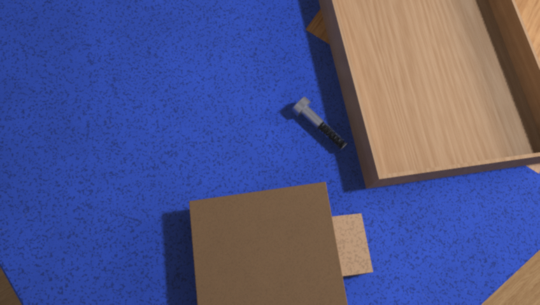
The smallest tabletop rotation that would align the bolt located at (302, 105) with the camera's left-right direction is 44°.
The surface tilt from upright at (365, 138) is 1°.
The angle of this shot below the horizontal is 69°.
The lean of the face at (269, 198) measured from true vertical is 79°.
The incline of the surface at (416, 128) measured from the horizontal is 0°.
